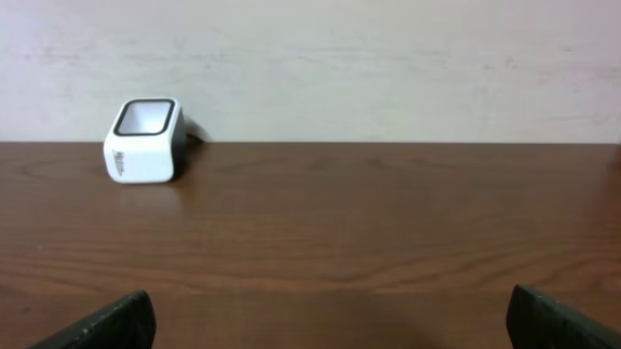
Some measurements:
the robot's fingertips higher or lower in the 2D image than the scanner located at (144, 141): Lower.
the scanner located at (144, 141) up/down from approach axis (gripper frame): Down 5.6cm.
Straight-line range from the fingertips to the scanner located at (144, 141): 44.3cm.
